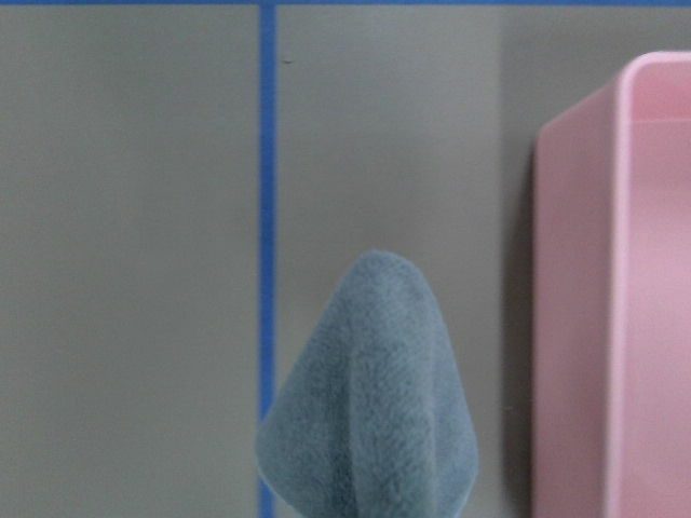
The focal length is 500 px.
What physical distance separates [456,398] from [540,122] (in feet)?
0.697

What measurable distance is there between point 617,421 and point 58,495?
0.326 m

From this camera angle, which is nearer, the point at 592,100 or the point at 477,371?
the point at 592,100

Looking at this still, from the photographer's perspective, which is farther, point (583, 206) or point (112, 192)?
point (112, 192)

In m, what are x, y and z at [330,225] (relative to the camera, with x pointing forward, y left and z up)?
(0.311, 0.010, 0.020)

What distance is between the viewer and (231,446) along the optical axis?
319 mm

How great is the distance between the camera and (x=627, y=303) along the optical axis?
0.322m

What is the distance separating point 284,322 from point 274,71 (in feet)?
0.505

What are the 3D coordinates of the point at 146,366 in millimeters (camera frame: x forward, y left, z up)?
(312, 125, -68)

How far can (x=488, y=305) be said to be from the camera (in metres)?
0.319

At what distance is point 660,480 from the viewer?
1.090 feet

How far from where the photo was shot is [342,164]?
309mm

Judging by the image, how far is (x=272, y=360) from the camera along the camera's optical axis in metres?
0.316

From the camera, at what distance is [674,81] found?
236 millimetres

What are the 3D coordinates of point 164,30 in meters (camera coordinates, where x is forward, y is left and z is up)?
(0.297, 0.108, 0.135)

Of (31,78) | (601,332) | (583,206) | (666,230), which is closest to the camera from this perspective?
(601,332)

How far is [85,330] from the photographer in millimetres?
308

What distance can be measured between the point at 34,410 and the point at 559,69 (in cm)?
39.1

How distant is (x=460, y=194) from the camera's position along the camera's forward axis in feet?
1.029

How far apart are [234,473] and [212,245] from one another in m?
0.147

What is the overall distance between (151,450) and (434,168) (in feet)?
0.828

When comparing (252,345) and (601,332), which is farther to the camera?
(252,345)

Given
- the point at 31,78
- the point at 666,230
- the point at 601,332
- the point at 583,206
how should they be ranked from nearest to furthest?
the point at 601,332 < the point at 583,206 < the point at 31,78 < the point at 666,230
